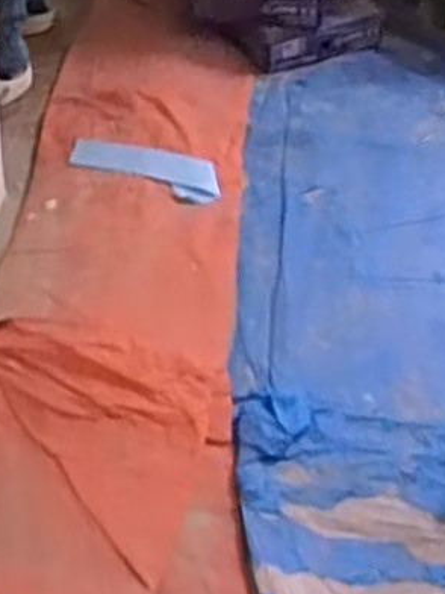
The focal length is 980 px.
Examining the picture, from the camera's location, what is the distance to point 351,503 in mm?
1181

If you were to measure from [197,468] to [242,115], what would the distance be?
2.407ft

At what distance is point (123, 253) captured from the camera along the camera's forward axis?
55.33 inches

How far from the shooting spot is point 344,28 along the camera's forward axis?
1830 mm

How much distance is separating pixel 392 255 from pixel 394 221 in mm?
76

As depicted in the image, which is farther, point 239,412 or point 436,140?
point 436,140

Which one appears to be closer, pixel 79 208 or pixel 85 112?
pixel 79 208

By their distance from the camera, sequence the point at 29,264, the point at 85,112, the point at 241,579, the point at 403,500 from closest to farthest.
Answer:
the point at 241,579, the point at 403,500, the point at 29,264, the point at 85,112

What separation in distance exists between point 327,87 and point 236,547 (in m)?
0.952

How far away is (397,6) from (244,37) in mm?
381

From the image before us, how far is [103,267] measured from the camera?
1.378 meters

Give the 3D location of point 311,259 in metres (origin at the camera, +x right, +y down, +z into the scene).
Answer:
(0.129, -0.056, 1.448)

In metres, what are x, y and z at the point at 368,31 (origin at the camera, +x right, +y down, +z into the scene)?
(0.279, -0.505, 1.841)

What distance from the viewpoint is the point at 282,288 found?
140.2 centimetres

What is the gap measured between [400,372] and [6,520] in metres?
0.537

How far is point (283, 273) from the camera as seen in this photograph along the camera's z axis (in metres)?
1.430

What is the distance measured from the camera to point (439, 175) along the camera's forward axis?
5.341 feet

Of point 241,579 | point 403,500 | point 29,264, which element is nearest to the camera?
point 241,579

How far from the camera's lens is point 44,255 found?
4.575ft

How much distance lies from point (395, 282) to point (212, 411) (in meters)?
0.378

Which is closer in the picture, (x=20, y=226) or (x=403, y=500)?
(x=403, y=500)

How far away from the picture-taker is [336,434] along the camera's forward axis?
48.70 inches

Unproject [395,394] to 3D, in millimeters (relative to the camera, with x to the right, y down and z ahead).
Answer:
(218, 120, 1289)
